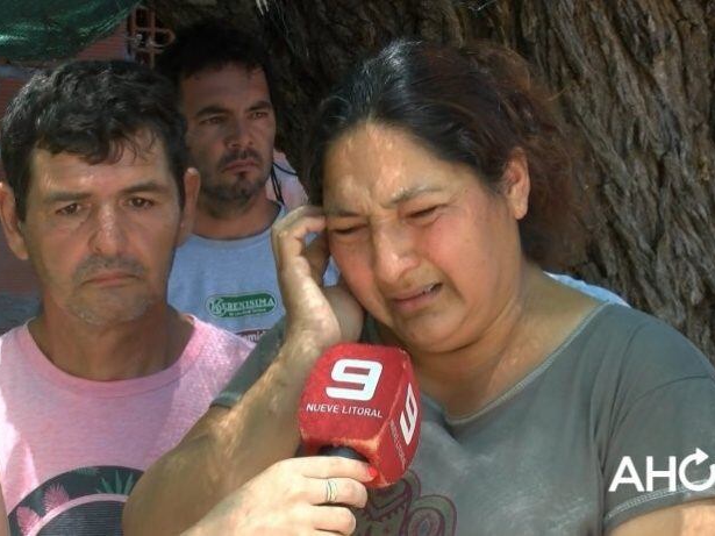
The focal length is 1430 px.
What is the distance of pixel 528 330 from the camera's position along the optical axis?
2222mm

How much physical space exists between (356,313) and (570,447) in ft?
1.61

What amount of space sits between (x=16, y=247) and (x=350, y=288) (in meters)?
0.88

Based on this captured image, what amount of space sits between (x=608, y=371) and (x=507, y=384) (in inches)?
6.6

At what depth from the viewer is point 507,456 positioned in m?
2.05

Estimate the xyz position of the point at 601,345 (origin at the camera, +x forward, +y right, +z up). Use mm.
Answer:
(2105, 359, -115)

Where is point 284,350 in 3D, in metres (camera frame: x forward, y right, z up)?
(2.29, -0.12, -0.13)

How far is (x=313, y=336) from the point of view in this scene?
2.28 meters

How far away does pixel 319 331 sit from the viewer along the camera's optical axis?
2.29m

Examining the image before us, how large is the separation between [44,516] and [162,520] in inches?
16.6

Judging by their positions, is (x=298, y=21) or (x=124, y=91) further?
(x=298, y=21)

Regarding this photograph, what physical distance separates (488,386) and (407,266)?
0.22 meters

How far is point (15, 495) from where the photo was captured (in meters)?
2.56

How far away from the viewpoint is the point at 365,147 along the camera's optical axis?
223cm

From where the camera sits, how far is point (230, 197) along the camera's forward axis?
3747 mm

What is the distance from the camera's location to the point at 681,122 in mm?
3371

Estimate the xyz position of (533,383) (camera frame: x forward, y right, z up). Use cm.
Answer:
(212, 26, -17)

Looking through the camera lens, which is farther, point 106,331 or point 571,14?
point 571,14

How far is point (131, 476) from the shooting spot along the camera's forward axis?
2610mm

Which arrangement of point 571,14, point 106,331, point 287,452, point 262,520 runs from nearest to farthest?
point 262,520 → point 287,452 → point 106,331 → point 571,14

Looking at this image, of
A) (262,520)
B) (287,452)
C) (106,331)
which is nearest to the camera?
(262,520)

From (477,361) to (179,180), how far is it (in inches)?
36.3

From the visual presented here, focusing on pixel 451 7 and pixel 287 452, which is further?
pixel 451 7
